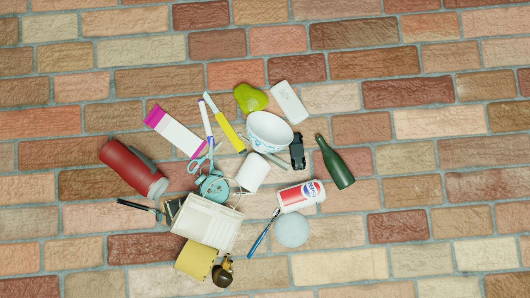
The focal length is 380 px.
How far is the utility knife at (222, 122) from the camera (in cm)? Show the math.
Edge pixels: (203, 93), (244, 152)
True size parallel to the image plane ≈ 21.7 cm
Apparent size = sqrt((244 - 203)^2 + (152 - 93)^2) = 72 px
Depth = focal length * true size / apparent size = 380 * 21.7 / 72 = 114.5 cm
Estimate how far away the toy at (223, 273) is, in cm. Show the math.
Edge pixels: (224, 255), (224, 288)
True size parallel to the image plane ≈ 9.2 cm
Apparent size = 288 - 255 = 33 px
Depth = focal length * true size / apparent size = 380 * 9.2 / 33 = 105.9 cm
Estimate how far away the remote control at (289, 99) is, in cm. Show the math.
Edge pixels: (276, 83), (301, 121)
True size parallel to the image plane ≈ 13.7 cm
Apparent size = sqrt((301 - 276)^2 + (121 - 83)^2) = 45 px
Depth = focal length * true size / apparent size = 380 * 13.7 / 45 = 115.7 cm
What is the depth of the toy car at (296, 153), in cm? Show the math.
Edge pixels: (294, 132), (299, 170)
True size parallel to the image plane ≈ 11.3 cm
Apparent size = sqrt((299 - 294)^2 + (170 - 132)^2) = 38 px
Depth = focal length * true size / apparent size = 380 * 11.3 / 38 = 113.0 cm
